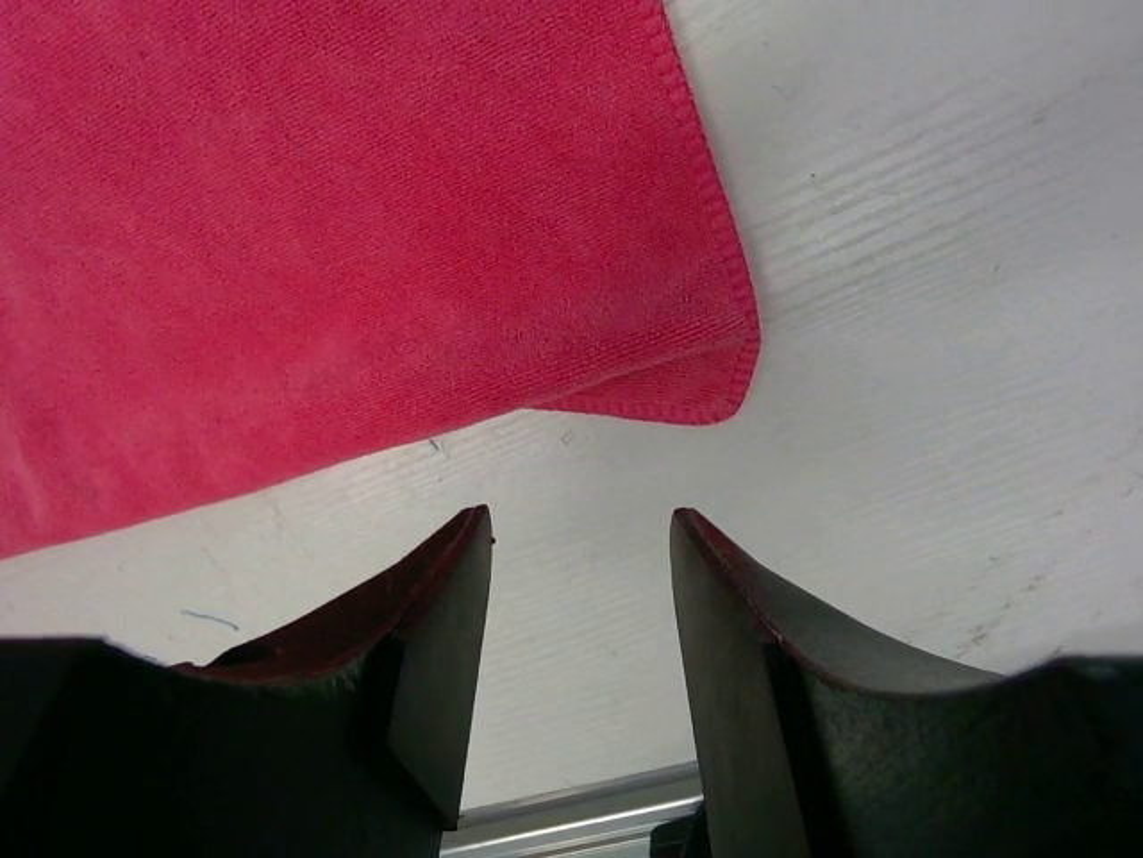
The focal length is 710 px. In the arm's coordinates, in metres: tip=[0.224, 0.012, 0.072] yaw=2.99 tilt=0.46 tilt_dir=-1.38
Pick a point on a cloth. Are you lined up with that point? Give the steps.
Cloth: pixel (315, 233)
Spot straight below the gripper: (617, 408)
Gap right in the image: about -0.084 m
Gap up in the image: about 0.049 m
Image right, in the arm's axes = (cos(yaw), sin(yaw)) = (cos(2.99), sin(2.99)) = (-0.989, 0.151)
Image up, in the arm's axes = (-sin(yaw), cos(yaw)) = (-0.151, -0.989)
Move = gap right * image right + gap up * image up = -0.084 * (-0.989, 0.151) + 0.049 * (-0.151, -0.989) = (0.076, -0.061) m
Target = tip + move = (0.224, 0.012) + (0.076, -0.061) = (0.300, -0.049) m
Distance to move = sqrt(0.076^2 + (-0.061)^2) = 0.097 m
Lined up (within 0.02 m)? 0.097 >= 0.02, so no
